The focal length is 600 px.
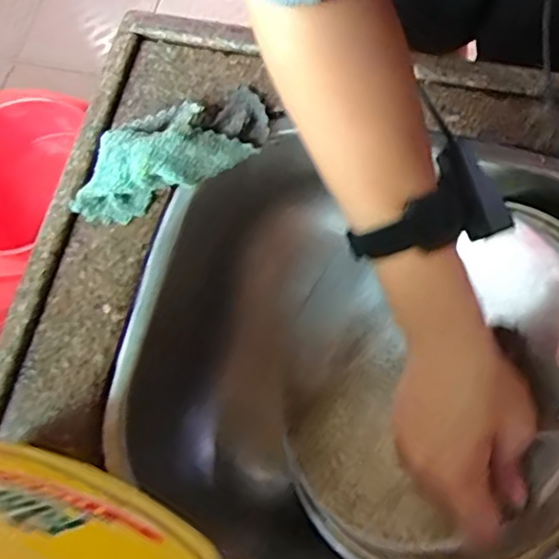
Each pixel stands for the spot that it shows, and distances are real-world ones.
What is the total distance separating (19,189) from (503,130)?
2.067ft

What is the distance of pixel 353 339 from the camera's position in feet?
1.72

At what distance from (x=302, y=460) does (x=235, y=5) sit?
4.039 feet

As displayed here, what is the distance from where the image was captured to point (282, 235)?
0.61m

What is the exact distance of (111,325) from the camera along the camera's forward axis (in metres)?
0.49

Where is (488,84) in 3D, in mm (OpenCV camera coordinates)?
(174, -162, 463)

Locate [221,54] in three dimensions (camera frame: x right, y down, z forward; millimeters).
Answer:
(-51, -198, 514)

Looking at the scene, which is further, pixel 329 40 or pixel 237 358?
pixel 237 358

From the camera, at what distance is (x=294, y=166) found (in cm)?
58.7

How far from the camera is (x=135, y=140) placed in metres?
0.47

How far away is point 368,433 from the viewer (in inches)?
19.01

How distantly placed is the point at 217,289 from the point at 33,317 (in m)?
0.16

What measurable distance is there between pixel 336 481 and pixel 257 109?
303 millimetres

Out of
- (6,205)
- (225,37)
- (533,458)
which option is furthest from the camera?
(6,205)

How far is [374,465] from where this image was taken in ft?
1.54

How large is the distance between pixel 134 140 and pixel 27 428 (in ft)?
0.73

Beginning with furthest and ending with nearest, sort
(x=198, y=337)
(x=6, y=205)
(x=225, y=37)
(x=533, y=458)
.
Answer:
(x=6, y=205), (x=198, y=337), (x=225, y=37), (x=533, y=458)

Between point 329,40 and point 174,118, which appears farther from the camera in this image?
point 174,118

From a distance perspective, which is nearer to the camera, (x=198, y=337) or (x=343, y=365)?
(x=343, y=365)

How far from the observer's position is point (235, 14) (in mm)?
1424

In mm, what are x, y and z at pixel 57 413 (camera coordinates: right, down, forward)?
(-157, 93, 479)

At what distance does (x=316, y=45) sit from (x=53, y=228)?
0.933ft

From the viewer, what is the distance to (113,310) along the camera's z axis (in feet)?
1.60
